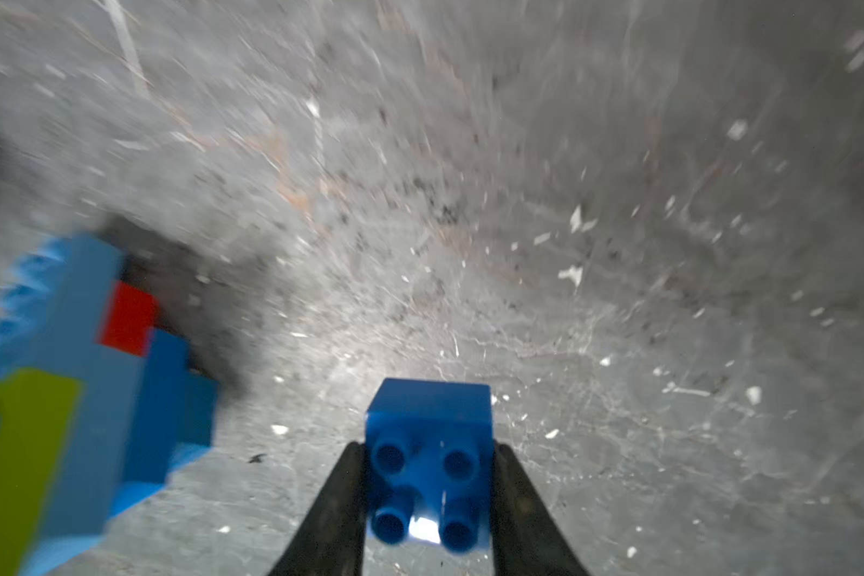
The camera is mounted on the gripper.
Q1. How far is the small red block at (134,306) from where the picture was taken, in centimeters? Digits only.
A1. 17

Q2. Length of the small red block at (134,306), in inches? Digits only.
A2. 1

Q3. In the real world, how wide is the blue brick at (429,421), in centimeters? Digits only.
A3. 3

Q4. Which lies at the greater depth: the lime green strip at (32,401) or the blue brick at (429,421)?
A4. lime green strip

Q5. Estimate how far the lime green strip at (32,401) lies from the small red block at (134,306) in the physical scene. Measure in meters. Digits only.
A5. 0.05

